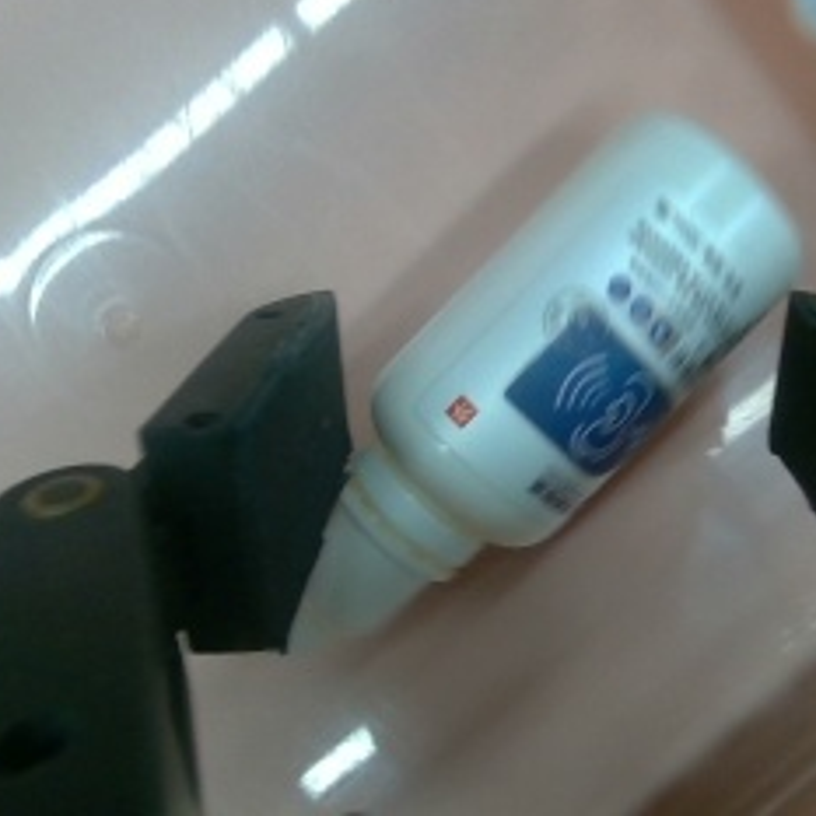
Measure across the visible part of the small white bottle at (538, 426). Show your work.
Physical size ≈ 3.1 cm
Edges: (432, 320), (598, 486)
Size in the image = √((598 − 432)² + (486 − 320)²) = 235 px
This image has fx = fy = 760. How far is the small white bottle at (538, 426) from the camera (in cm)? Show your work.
Depth = focal length × physical size ÷ size in the image = 760 × 3.1 ÷ 235 = 10.0 cm
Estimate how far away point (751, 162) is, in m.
0.114
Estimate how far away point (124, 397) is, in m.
0.111
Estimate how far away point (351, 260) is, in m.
0.111
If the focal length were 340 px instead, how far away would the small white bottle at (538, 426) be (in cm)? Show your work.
Depth = focal length × physical size ÷ size in the image = 340 × 3.1 ÷ 235 = 4.5 cm
